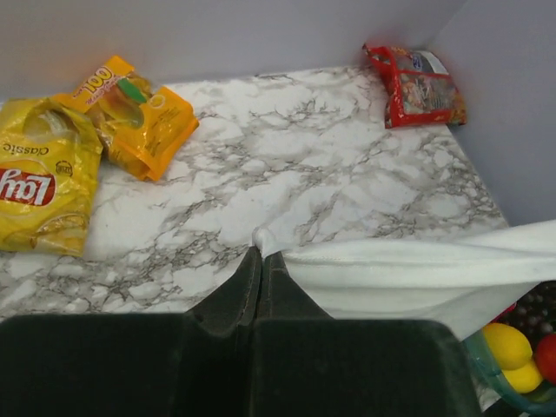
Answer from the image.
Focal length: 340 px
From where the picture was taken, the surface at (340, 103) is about 71.7 cm away.
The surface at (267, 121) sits 64.0 cm from the camera.
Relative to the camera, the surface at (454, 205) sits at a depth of 70.2 cm.
